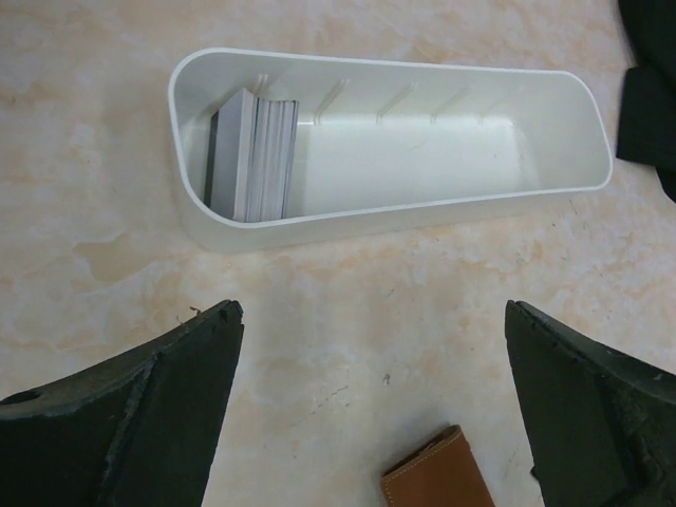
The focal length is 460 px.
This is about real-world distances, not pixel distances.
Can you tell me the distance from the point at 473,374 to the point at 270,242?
0.647ft

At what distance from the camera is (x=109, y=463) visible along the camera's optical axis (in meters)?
0.078

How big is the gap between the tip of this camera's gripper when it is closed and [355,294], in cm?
19.0

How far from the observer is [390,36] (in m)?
0.402

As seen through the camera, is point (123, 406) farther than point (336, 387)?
No

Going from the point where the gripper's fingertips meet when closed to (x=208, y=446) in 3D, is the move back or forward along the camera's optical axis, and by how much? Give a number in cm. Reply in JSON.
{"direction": "back", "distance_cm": 2.6}

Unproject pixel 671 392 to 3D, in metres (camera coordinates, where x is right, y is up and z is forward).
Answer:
(0.056, -0.024, 0.073)

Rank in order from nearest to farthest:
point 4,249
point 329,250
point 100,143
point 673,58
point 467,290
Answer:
point 4,249 < point 100,143 < point 329,250 < point 467,290 < point 673,58

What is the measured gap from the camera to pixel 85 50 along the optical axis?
0.996 feet

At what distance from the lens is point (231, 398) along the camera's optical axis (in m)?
0.293

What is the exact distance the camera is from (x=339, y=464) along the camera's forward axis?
30.9 cm

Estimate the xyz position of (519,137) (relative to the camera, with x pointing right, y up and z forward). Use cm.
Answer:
(17.8, 11.3, 43.4)

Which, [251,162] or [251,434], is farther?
[251,434]

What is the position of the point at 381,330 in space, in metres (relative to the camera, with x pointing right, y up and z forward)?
(0.033, -0.057, 0.340)

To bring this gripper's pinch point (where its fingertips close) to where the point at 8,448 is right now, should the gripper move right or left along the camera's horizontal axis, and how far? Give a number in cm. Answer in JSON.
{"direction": "left", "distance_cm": 5.1}

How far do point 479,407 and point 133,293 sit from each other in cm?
26.7

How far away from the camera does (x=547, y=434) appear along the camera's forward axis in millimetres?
110

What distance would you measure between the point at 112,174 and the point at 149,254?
0.179 ft

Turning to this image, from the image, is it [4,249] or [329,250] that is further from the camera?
[329,250]

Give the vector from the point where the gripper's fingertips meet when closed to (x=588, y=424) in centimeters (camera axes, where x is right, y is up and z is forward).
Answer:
(3.9, -1.5, -6.1)

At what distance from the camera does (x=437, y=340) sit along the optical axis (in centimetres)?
35.7

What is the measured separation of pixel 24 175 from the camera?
27.6 centimetres

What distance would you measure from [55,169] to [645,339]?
1.757 ft

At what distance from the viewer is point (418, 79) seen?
32.7cm

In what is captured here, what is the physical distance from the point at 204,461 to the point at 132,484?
0.037m

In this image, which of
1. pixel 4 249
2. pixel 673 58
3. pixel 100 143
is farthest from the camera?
pixel 673 58

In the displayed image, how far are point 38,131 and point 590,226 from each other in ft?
1.554
